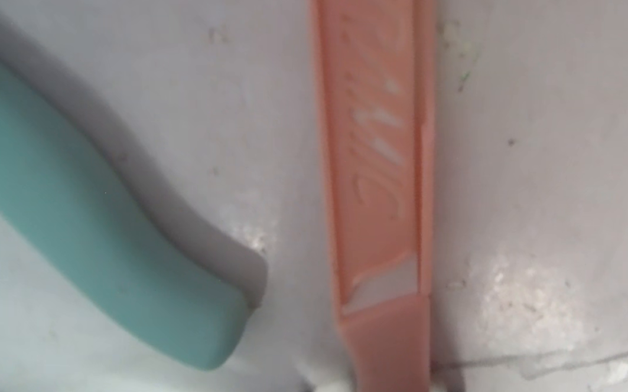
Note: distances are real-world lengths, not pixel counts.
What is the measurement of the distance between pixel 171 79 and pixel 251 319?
47mm

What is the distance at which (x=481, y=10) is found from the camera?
0.06 m

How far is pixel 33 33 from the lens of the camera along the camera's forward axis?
2.85 inches

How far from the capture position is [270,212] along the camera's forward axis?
78 mm

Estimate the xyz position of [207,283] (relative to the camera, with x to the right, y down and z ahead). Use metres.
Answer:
(-0.019, 0.016, 0.080)

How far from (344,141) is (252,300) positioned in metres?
0.04

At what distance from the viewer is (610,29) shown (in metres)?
0.06

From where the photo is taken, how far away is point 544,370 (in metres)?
0.08

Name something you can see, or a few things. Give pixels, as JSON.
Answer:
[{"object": "pink knife", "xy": [378, 139]}]

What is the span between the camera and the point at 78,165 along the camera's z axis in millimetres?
75

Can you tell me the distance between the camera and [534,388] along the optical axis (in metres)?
0.08

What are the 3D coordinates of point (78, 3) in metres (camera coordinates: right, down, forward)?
(-0.035, -0.028, 0.069)

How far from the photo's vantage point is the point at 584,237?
0.07 meters

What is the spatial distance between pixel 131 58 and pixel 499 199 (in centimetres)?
6.7

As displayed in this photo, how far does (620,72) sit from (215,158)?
0.07 m
